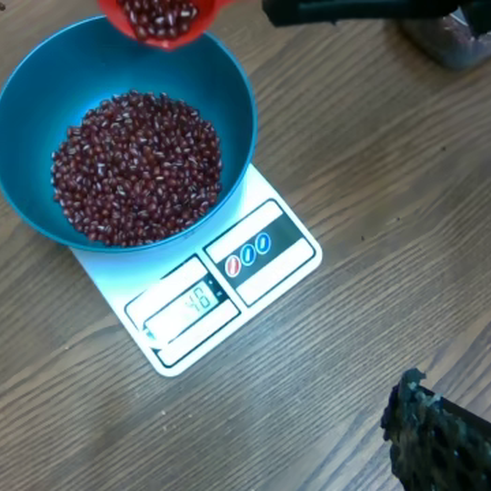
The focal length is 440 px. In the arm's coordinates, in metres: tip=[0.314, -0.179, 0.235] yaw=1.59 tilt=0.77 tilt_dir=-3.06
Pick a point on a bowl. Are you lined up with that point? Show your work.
Bowl: at (25, 109)
Where the gripper would land, going straight down: (199, 394)
Gap right in the image ~ -0.118 m
Gap up in the image ~ 0.185 m
Image right, in the arm's axes = (cos(yaw), sin(yaw)) = (cos(1.59), sin(1.59)) = (-0.019, 1.000)
Image up, in the arm's axes = (-sin(yaw), cos(yaw)) = (-1.000, -0.019)
Move = gap right * image right + gap up * image up = -0.118 * (-0.019, 1.000) + 0.185 * (-1.000, -0.019) = (-0.183, -0.122) m
Goal = tip + move = (0.314, -0.179) + (-0.183, -0.122) = (0.131, -0.301) m
Distance to move = sqrt((-0.183)**2 + (-0.122)**2) = 0.220 m
Lined up (within 0.02 m)? 0.220 >= 0.02, so no
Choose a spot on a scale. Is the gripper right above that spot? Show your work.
Scale: at (216, 292)
Where the gripper would land, going straight down: (199, 394)
Gap right in the image ~ 0.012 m
Gap up in the image ~ 0.072 m
Image right, in the arm's axes = (cos(yaw), sin(yaw)) = (cos(1.59), sin(1.59)) = (-0.019, 1.000)
Image up, in the arm's axes = (-sin(yaw), cos(yaw)) = (-1.000, -0.019)
Move = gap right * image right + gap up * image up = 0.012 * (-0.019, 1.000) + 0.072 * (-1.000, -0.019) = (-0.072, 0.011) m
Goal = tip + move = (0.314, -0.179) + (-0.072, 0.011) = (0.242, -0.168) m
Distance to move = sqrt((-0.072)**2 + 0.011**2) = 0.073 m
Lined up (within 0.02 m)? 0.073 >= 0.02, so no
